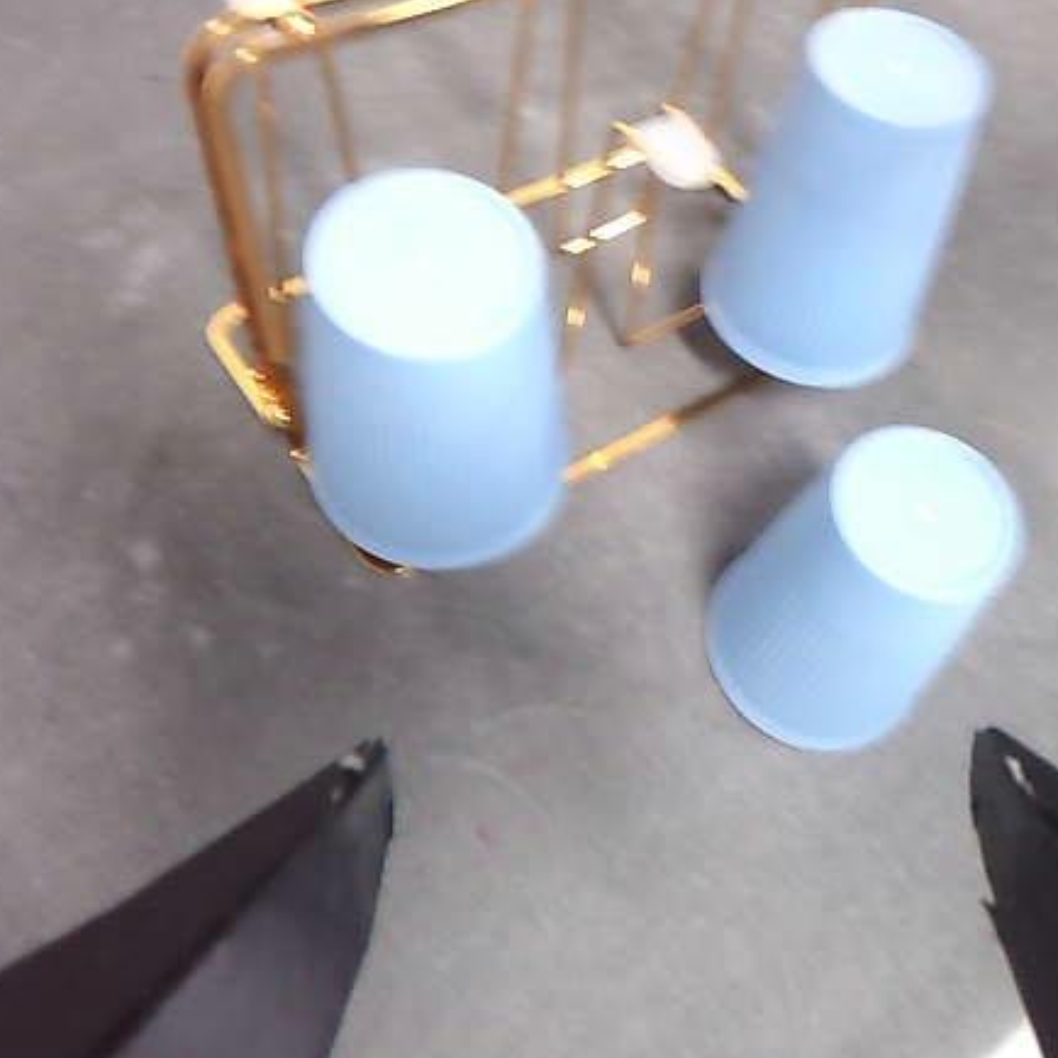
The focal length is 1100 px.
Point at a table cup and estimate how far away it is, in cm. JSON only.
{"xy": [864, 588], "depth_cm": 30.6}
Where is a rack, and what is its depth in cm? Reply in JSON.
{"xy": [223, 149], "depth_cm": 28.1}
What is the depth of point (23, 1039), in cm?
7.1
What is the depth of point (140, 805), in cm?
34.2
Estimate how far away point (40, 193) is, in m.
0.43
